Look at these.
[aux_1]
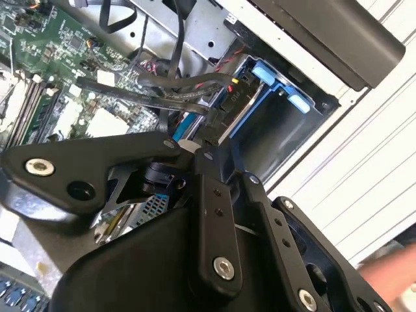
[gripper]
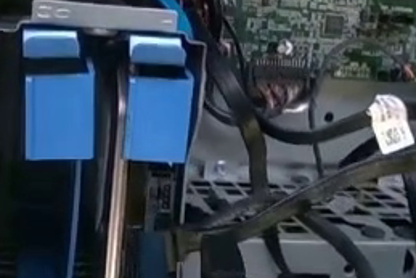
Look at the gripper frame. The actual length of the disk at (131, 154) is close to 40 mm.
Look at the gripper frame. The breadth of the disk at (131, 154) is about 20 mm.
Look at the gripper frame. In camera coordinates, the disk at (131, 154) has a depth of 196 mm.
